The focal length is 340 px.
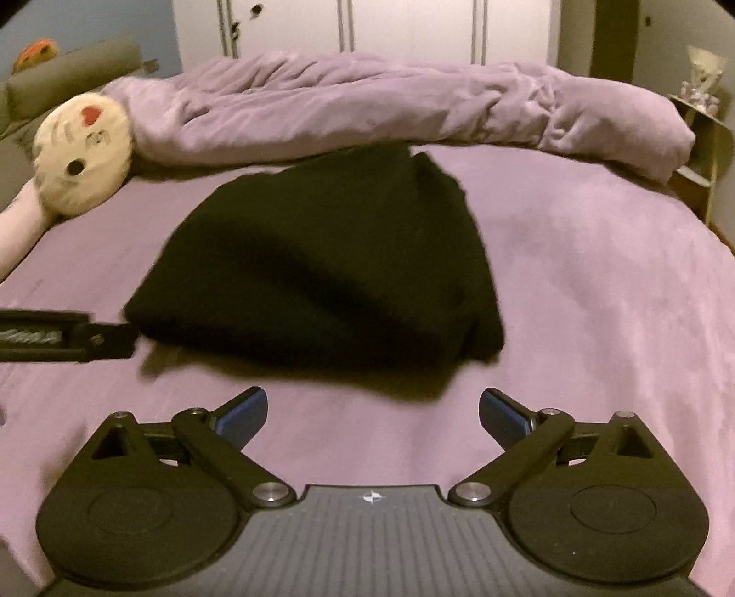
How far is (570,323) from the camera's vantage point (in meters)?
0.264

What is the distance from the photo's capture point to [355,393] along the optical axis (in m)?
0.232

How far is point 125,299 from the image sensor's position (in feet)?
1.068

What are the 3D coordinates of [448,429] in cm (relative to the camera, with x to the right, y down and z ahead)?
(5.0, 7.8, 20.8)

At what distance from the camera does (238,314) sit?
22.6 cm

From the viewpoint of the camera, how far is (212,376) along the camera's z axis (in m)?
0.244

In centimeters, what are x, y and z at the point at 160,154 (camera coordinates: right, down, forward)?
(-44.9, -32.8, 57.2)

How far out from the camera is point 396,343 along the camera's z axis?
0.218m

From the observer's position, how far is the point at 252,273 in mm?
240

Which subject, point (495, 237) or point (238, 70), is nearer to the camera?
point (495, 237)

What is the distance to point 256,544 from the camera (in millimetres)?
42

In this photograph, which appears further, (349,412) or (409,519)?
(349,412)

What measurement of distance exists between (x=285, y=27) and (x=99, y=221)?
76.83 inches

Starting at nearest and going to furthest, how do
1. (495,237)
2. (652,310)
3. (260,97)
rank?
1. (652,310)
2. (495,237)
3. (260,97)

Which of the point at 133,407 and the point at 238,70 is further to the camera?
the point at 238,70

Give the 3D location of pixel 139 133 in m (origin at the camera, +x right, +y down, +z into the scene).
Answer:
(-0.519, -0.393, 0.561)

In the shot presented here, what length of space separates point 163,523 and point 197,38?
2750 mm

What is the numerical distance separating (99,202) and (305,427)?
29.25 inches

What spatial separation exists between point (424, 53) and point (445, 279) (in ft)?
6.954

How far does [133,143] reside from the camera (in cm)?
58.9

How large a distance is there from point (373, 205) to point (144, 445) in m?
0.267

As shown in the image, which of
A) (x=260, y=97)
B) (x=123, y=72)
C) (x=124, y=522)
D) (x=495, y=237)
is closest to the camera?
(x=124, y=522)

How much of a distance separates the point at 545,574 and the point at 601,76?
4.157 m
